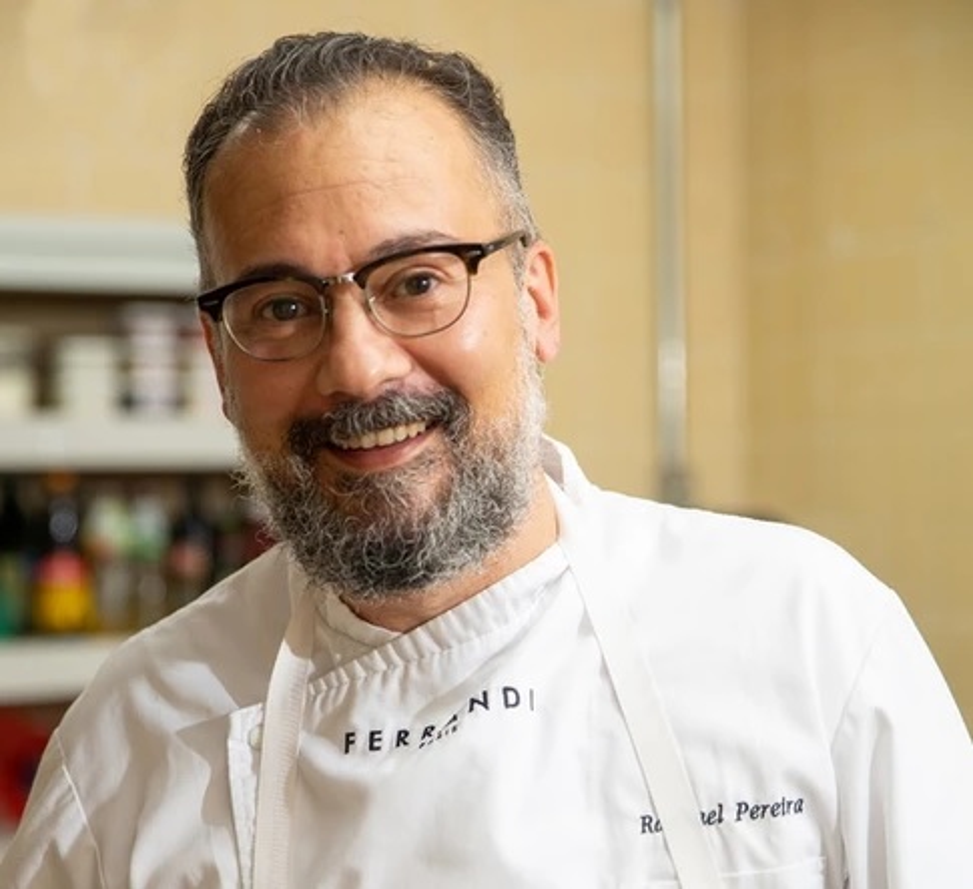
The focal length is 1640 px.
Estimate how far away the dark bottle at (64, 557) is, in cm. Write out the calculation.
Endpoints: (64, 474), (64, 633)
Actual span ≈ 25.4 cm
Apparent span = 633 − 474 = 159 px
Depth = focal length × actual span / apparent span = 1640 × 25.4 / 159 = 262.0 cm
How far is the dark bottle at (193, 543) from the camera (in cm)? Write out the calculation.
Endpoints: (190, 478), (190, 601)
Actual span ≈ 20.3 cm
Apparent span = 601 − 478 = 123 px
Depth = focal length × actual span / apparent span = 1640 × 20.3 / 123 = 270.7 cm
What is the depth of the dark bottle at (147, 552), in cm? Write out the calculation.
Endpoints: (149, 492), (154, 621)
Actual span ≈ 21.2 cm
Apparent span = √((154 − 149)² + (621 − 492)²) = 129 px
Depth = focal length × actual span / apparent span = 1640 × 21.2 / 129 = 269.5 cm
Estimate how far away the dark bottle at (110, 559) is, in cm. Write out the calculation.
Endpoints: (108, 489), (107, 631)
Actual span ≈ 23.2 cm
Apparent span = √((108 − 107)² + (631 − 489)²) = 142 px
Depth = focal length × actual span / apparent span = 1640 × 23.2 / 142 = 267.9 cm
